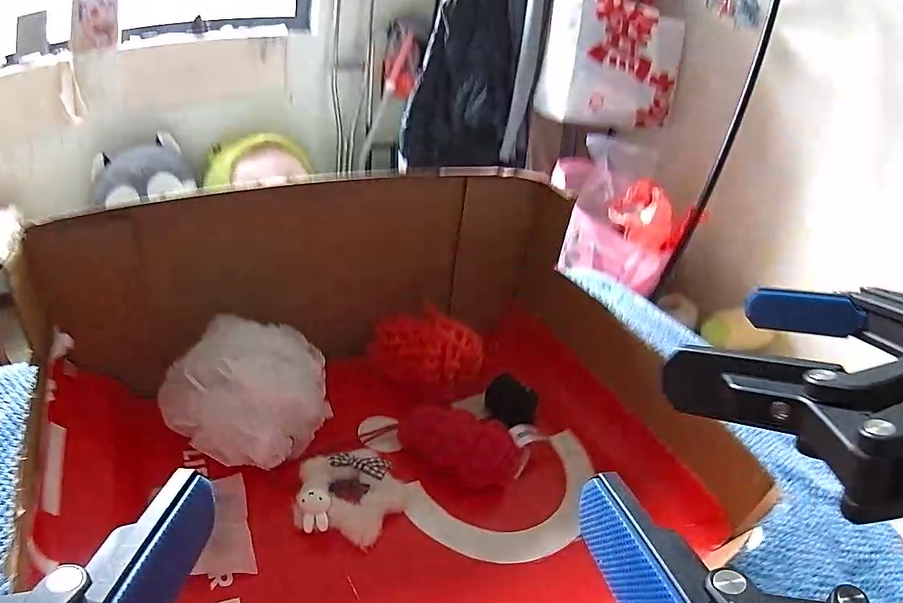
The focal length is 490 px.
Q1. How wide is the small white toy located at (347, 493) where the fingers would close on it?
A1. Something like 5.7cm.

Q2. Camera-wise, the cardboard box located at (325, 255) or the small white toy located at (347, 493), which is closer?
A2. Should be the small white toy.

